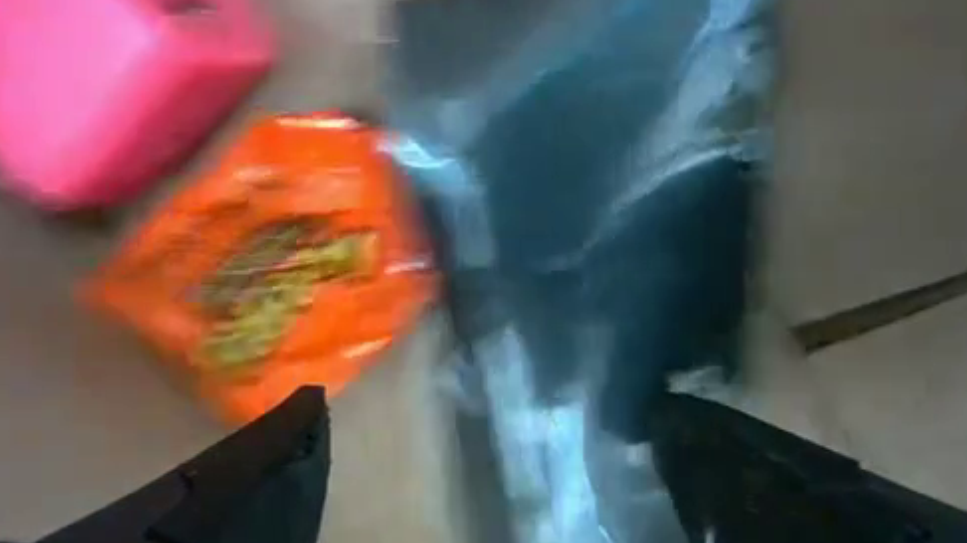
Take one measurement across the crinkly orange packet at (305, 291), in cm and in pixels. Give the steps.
Physical span ~ 5.2 cm
Edges: (196, 178), (370, 358)
Span in the image = sqrt((370 - 196)**2 + (358 - 178)**2) = 250 px
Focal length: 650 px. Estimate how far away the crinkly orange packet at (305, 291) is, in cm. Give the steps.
Distance = focal length * physical span / span in the image = 650 * 5.2 / 250 = 13.5 cm
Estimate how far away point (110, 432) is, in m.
0.170
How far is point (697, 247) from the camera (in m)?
0.109
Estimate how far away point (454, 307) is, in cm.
12.3
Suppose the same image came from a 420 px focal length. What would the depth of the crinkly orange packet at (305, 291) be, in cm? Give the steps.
Distance = focal length * physical span / span in the image = 420 * 5.2 / 250 = 8.7 cm
